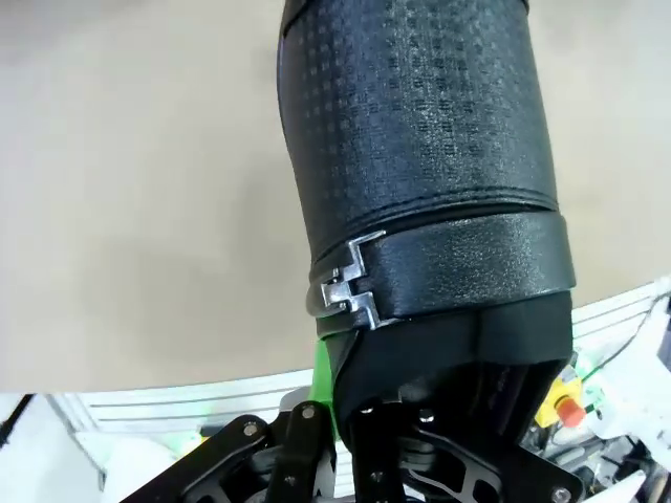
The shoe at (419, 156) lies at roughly 84 millimeters from the camera.
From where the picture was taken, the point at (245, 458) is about 92 millimeters away.
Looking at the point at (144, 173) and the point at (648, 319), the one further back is the point at (648, 319).
